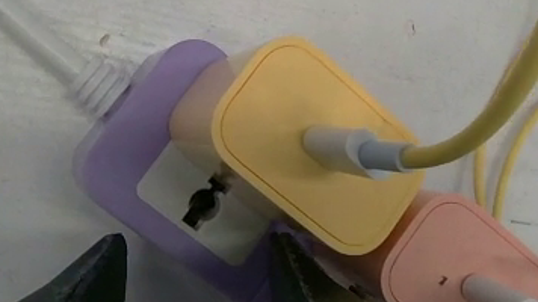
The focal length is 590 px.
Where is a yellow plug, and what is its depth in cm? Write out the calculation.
Location: (242, 118)
Endpoints: (264, 198), (347, 74)
Size in the image = √((347 − 264)² + (198 − 74)²) = 149 px
Physical size ≈ 2.7 cm
Distance from the camera = focal length × physical size / size in the image = 590 × 2.7 / 149 = 10.7 cm
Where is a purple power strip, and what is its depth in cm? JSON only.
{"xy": [121, 148], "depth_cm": 13.9}
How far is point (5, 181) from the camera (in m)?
0.159
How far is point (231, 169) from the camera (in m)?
0.107
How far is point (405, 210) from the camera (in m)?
0.116
